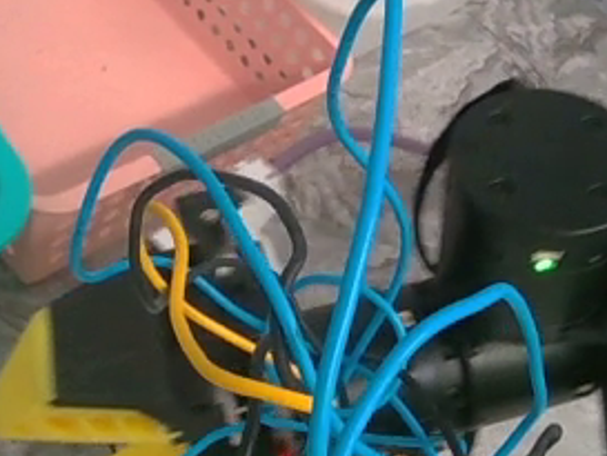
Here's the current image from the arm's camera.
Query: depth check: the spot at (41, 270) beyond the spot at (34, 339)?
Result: yes
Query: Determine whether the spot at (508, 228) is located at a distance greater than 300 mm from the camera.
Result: no
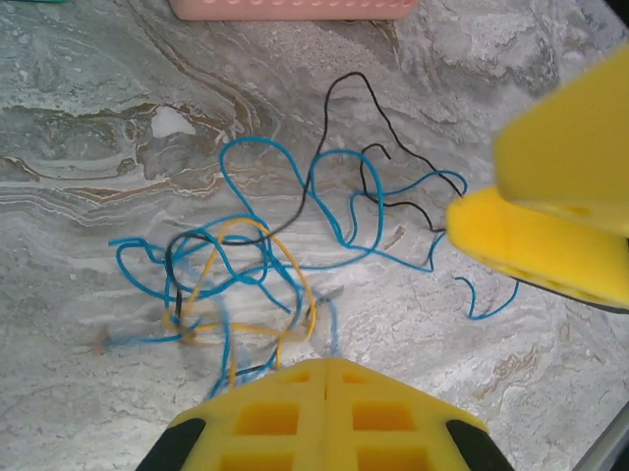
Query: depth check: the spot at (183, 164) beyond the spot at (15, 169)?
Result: yes
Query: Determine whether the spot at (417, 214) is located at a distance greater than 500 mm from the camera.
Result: no
